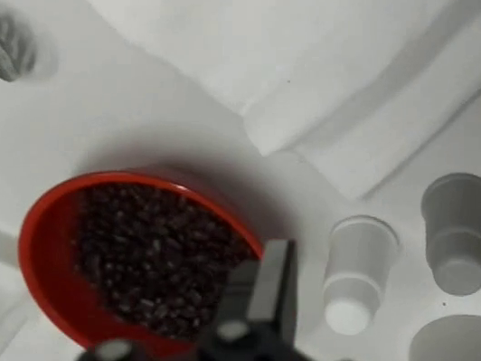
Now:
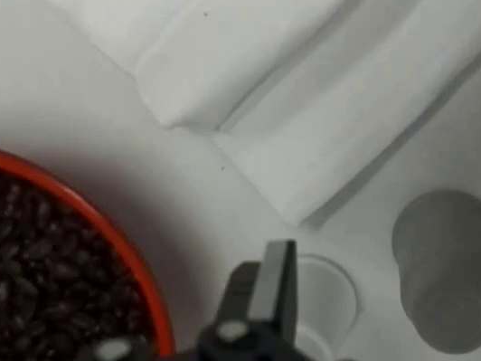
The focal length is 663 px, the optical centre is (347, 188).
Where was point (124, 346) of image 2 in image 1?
on the gripper
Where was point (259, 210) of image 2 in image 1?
[327, 188]
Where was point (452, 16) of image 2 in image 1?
[460, 66]
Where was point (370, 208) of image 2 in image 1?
[405, 186]
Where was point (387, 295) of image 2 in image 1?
[418, 241]
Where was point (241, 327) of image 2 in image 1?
on the gripper
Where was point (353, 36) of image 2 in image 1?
[390, 80]
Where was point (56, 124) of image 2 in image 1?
[183, 136]
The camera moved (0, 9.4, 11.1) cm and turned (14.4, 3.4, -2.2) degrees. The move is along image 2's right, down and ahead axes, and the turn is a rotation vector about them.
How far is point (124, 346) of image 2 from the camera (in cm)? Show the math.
Same point in image 1: it moves with the camera, so can't triangulate
Depth ≈ 10.9 cm
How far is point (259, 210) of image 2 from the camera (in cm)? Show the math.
Same point in image 1: (327, 188)
Lens distortion: small
Corrected for the turn = (327, 188) rotated by (-14.4, -3.4, 2.2) degrees = (283, 357)
Parallax in y = 357 − 210 = 147 px
Pixels from centre = 357 − 188 = 169 px
Depth = (focal length × move down − pixels from centre × move ahead) ÷ parallax = (663 × 9.4 − 169 × 11.1) ÷ 147 = (6232.2 − 1875.9) ÷ 147 = 4356.3 ÷ 147 = 29.6 cm
